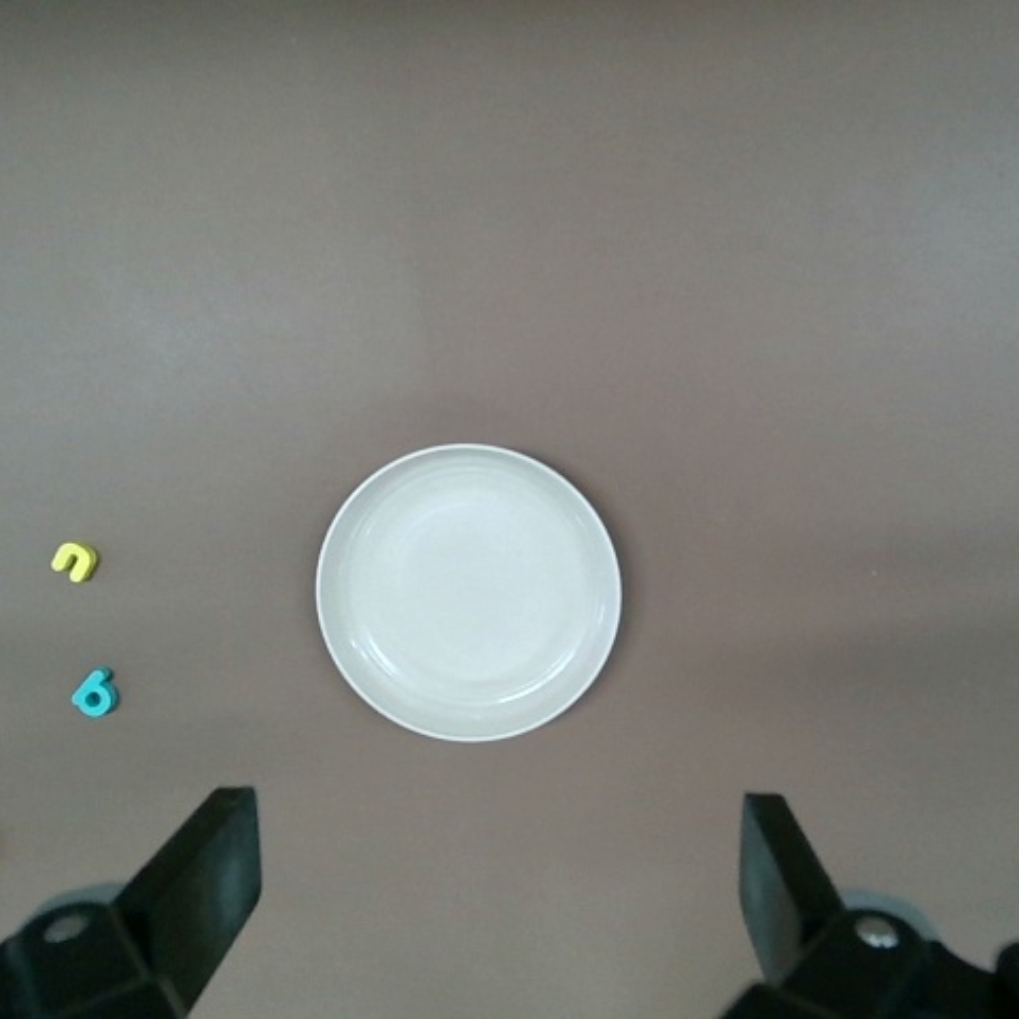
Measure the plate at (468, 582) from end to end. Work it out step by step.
Real size ~ 20.0 cm
Edges: (317, 592), (620, 592)
Size in the image = 620 - 317 = 303 px
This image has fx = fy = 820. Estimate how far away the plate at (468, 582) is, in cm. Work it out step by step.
Depth = focal length * real size / size in the image = 820 * 20.0 / 303 = 54.1 cm
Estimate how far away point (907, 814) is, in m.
0.57
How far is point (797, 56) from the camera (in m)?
0.51
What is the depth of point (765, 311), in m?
0.53
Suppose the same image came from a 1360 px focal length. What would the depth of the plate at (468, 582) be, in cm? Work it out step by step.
Depth = focal length * real size / size in the image = 1360 * 20.0 / 303 = 89.8 cm
